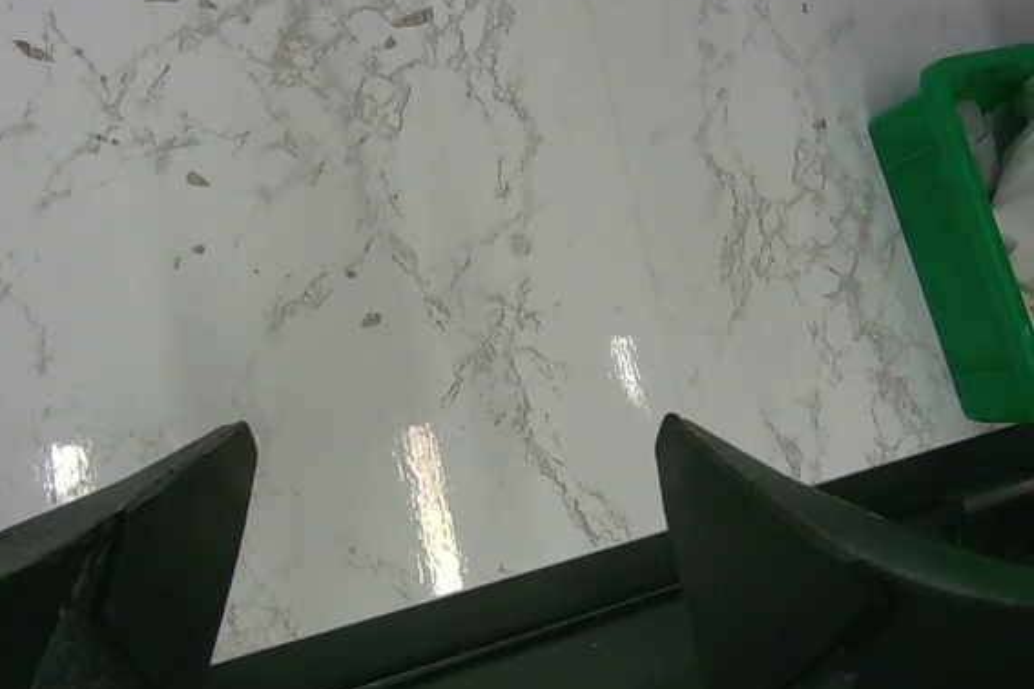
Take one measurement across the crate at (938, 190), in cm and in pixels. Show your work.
Physical size ≈ 20.4 cm
Opposite edges: (951, 57), (951, 370)
Apparent size = 370 − 57 = 313 px
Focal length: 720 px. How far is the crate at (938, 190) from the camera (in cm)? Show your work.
Depth = focal length × physical size ÷ apparent size = 720 × 20.4 ÷ 313 = 46.9 cm
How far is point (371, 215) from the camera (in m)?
0.360
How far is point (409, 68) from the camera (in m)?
0.378
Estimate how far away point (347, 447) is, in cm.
34.0
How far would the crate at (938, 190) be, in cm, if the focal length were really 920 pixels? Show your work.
Depth = focal length × physical size ÷ apparent size = 920 × 20.4 ÷ 313 = 60.0 cm
